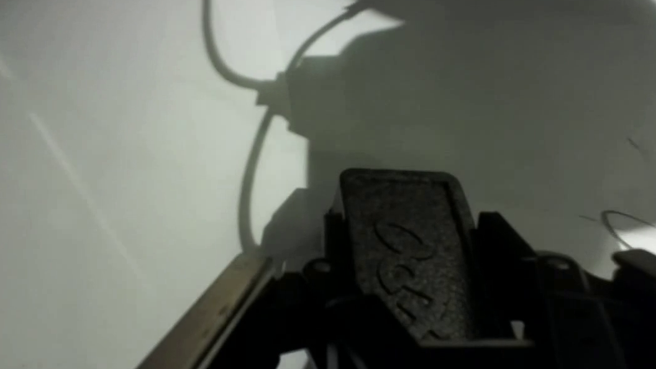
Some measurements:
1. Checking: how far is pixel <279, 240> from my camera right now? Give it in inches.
around 7.8 inches
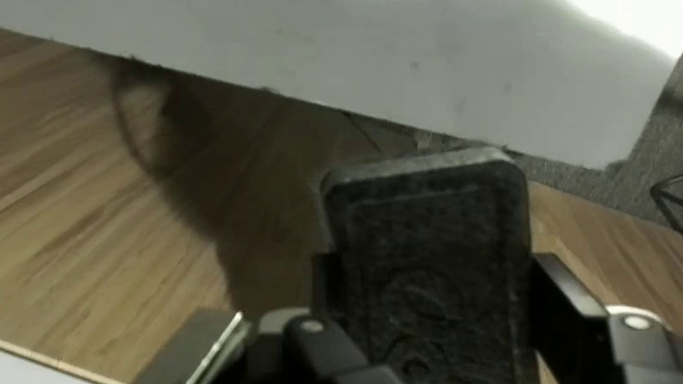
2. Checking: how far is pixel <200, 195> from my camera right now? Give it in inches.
around 30.0 inches
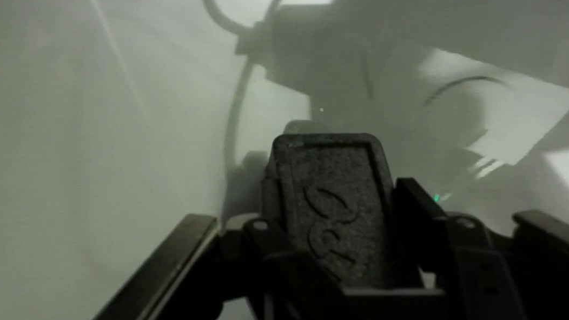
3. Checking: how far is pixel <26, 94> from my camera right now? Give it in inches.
around 10.4 inches
